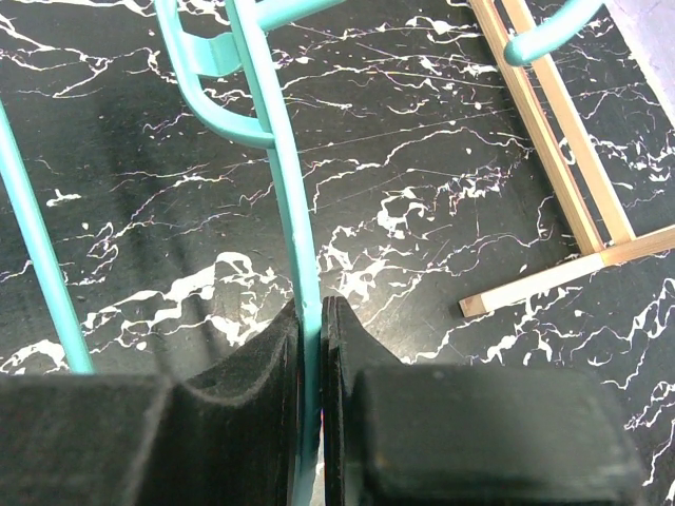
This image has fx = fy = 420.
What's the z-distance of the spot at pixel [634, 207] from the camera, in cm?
38.7 centimeters

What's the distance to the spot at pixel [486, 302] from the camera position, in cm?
26.9 centimeters

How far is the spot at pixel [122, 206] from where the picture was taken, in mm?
232 millimeters

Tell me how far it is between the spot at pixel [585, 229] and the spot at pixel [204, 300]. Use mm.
293 millimeters

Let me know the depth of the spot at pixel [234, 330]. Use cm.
23.5 centimeters

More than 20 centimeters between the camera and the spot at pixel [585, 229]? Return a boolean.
true

